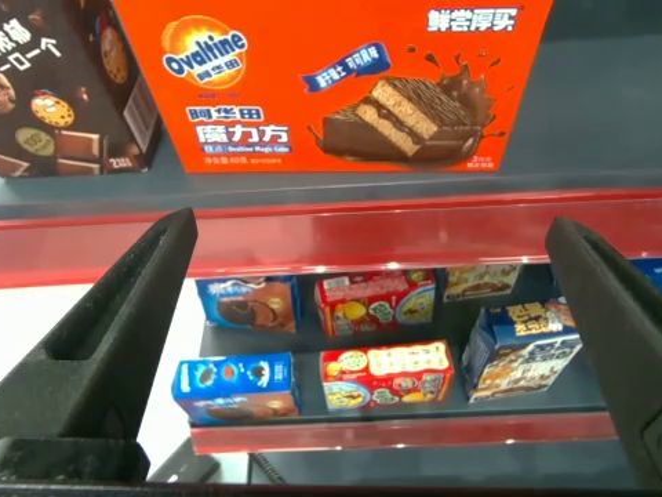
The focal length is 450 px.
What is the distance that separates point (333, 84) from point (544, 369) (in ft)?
1.351

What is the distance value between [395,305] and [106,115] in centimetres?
40.4

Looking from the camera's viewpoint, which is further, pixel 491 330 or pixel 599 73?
pixel 491 330

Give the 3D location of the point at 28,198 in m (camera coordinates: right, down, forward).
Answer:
(-0.159, -0.026, 0.234)

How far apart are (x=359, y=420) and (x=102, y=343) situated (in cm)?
47.3

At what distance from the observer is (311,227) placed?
228 mm

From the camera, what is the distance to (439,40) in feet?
0.578

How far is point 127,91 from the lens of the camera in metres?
0.223

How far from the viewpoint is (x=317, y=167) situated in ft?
0.756

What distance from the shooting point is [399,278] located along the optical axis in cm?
51.9

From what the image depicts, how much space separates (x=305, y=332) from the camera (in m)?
0.593

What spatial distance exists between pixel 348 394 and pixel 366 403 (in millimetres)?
33

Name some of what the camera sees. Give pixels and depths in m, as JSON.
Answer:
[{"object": "orange box", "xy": [335, 83], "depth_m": 0.194}]

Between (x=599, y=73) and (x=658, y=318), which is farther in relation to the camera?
(x=599, y=73)

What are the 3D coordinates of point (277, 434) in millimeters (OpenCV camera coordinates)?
(-62, 218, 523)

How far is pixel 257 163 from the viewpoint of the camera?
0.232 m

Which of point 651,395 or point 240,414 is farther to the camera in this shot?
point 240,414

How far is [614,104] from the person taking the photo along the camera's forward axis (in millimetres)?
249
